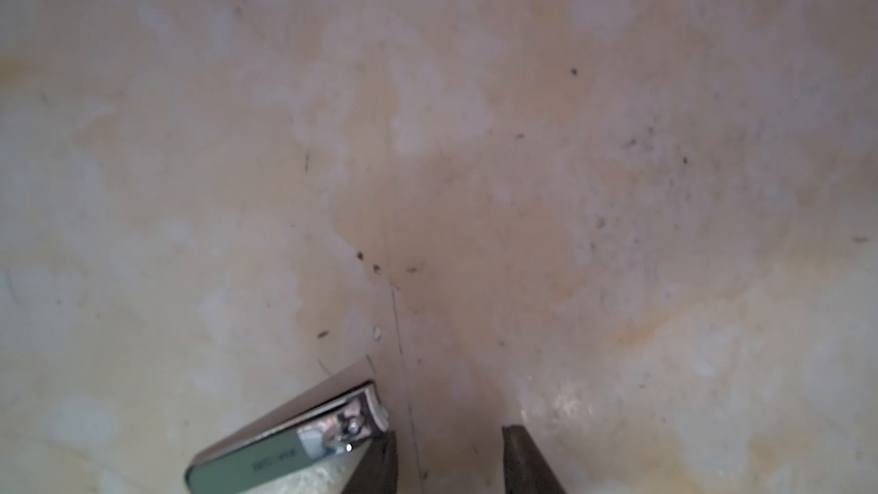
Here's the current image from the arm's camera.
lateral offset of the small clipper from the gripper fingers?
left 40 mm
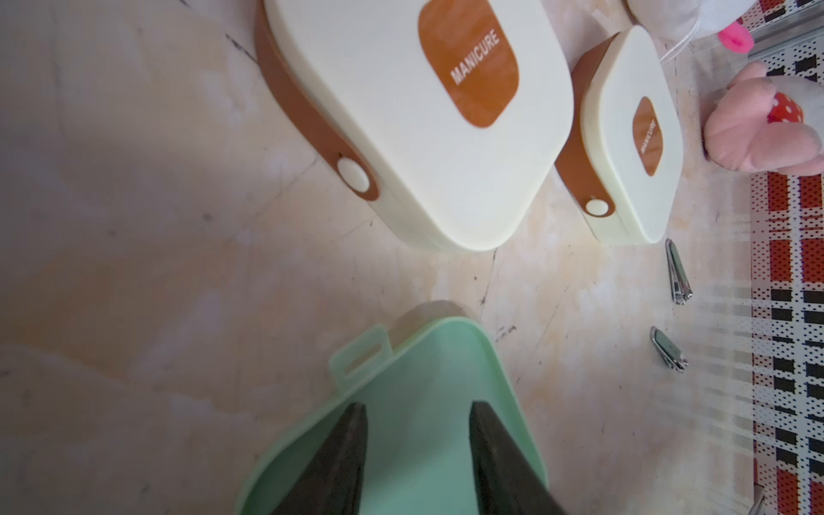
lateral offset of the pink toy at pixel [753, 129] from the gripper fingers?
right 343 mm
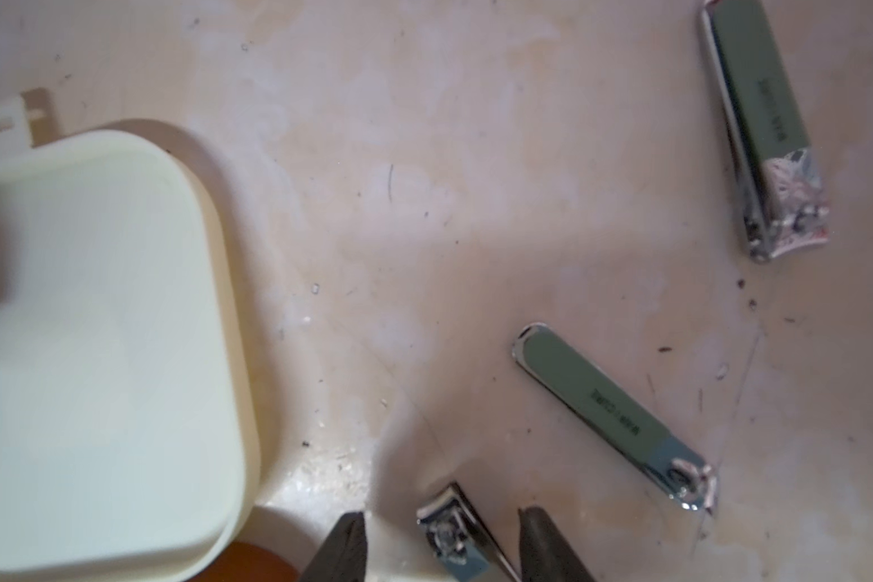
lateral offset of the small clipper at pixel [549, 358] from the gripper fingers?
right 28 mm
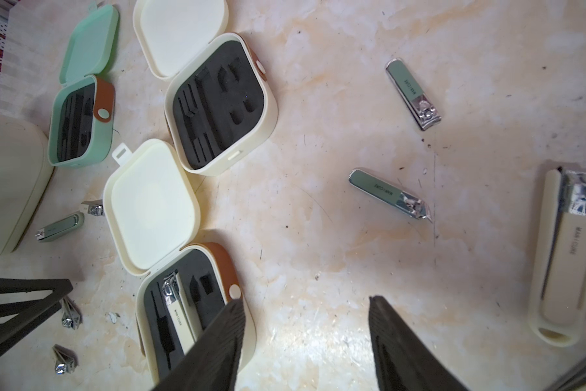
lateral offset of the cream-handled clipper at pixel [552, 297] from the gripper fingers?
right 139 mm
